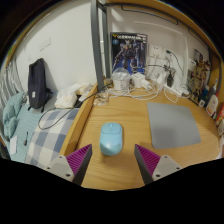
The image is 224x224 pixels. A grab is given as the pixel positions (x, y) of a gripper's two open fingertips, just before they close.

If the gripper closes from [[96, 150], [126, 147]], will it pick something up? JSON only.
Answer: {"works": true}

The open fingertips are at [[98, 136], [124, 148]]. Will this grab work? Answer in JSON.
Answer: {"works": true}

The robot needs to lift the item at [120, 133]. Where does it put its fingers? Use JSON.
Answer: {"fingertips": [[97, 138], [125, 138]]}

